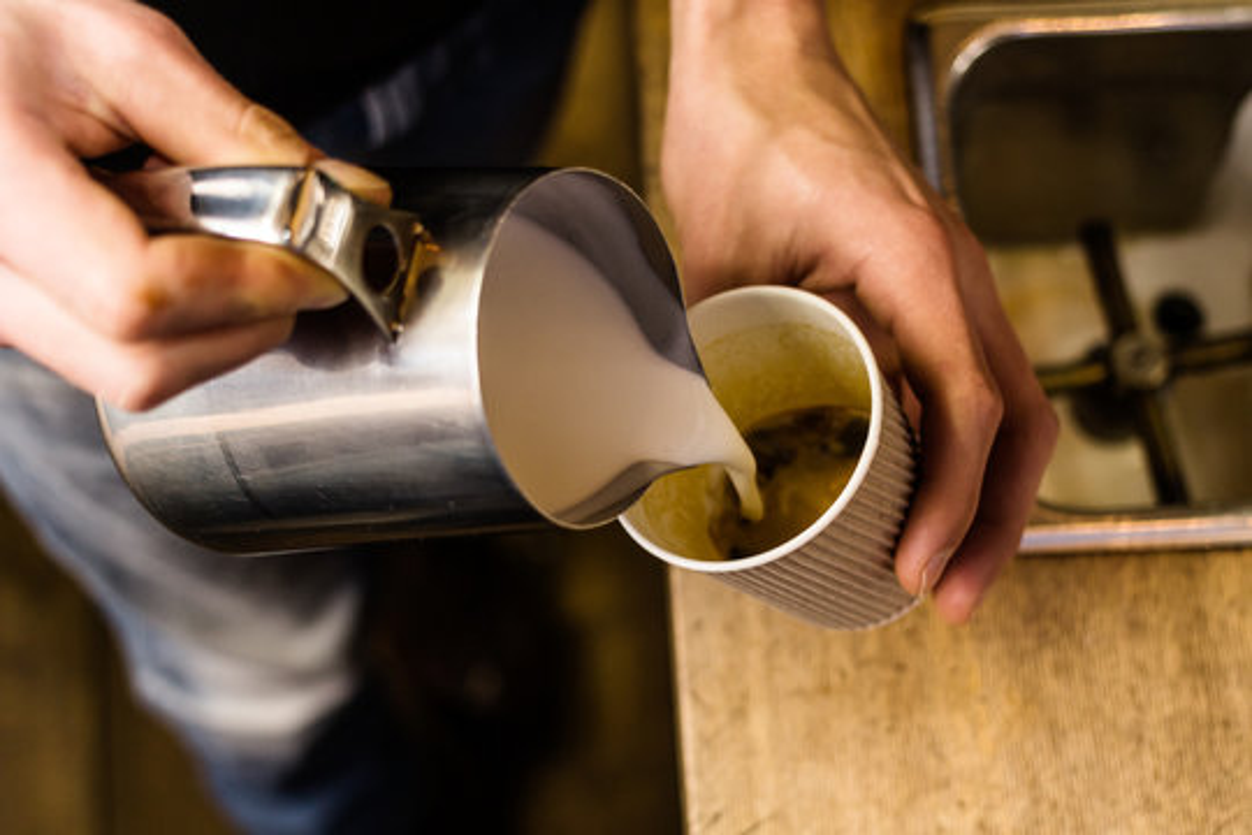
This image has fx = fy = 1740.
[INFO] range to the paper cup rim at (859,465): 421 mm
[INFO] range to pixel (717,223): 507 mm
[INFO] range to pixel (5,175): 373 mm
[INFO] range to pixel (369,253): 369 mm
